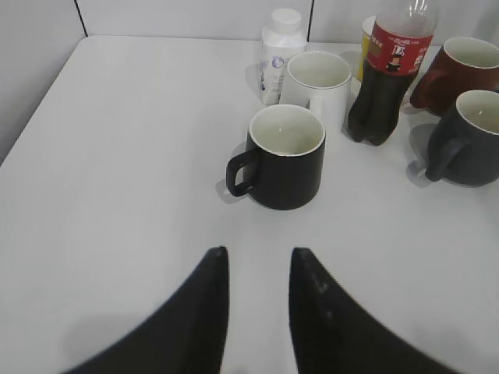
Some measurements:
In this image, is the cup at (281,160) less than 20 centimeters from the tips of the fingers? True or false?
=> false
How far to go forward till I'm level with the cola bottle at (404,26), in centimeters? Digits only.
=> 31.9
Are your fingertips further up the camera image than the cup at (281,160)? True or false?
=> false
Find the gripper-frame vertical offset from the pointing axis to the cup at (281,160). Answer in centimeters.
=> down 4.4
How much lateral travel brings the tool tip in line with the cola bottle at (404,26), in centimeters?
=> right 15.1
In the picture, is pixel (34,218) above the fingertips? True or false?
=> true
